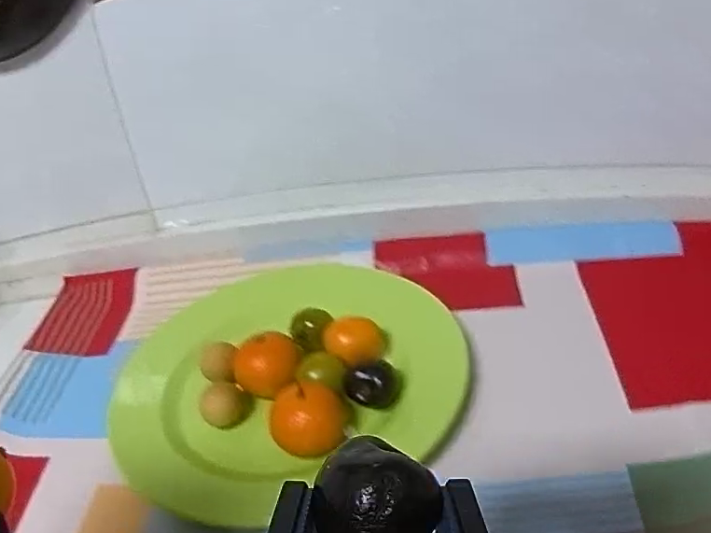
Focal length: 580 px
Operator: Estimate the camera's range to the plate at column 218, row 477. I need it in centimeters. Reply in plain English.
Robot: I'd estimate 28.8 centimetres.
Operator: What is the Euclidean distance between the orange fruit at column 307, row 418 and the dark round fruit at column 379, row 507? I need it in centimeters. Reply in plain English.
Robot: 17.8 centimetres
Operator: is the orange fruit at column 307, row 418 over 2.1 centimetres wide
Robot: Yes.
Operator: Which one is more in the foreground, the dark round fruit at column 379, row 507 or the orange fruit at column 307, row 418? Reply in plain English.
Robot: The dark round fruit.
